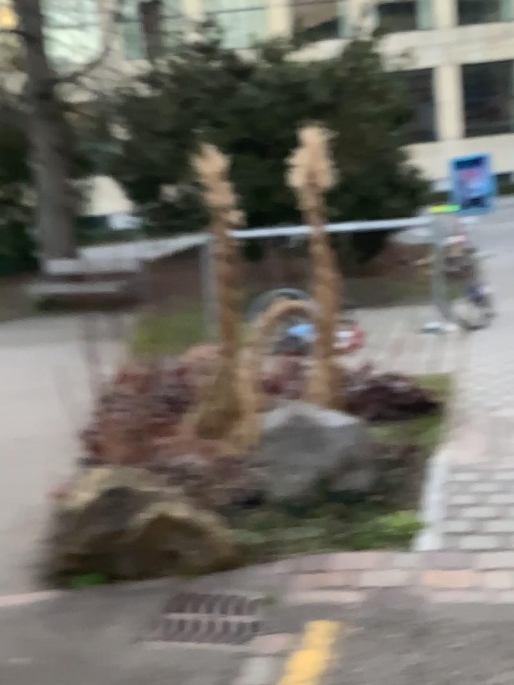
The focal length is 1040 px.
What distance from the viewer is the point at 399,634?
3525 mm

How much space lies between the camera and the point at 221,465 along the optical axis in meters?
4.98

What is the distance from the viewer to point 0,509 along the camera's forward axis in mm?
4921

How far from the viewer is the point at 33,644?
367cm

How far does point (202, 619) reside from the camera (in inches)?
149

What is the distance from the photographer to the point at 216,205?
489cm

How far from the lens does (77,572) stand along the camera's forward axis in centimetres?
426

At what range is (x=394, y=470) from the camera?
4.89m

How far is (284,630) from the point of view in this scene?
12.0ft
